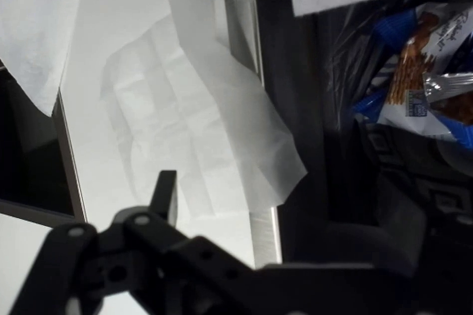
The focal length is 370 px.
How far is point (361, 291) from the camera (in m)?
0.088
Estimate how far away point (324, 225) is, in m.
0.242
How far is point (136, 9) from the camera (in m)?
0.238
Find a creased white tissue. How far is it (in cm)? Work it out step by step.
Position in the image: (197, 125)
Edges: (139, 38), (239, 211)
Size in pixels = sqrt((239 - 139)**2 + (211 - 38)**2) = 200 px
Real size ~ 13.0 cm
Depth = focal length * real size / size in pixels = 370 * 13.0 / 200 = 24.1 cm
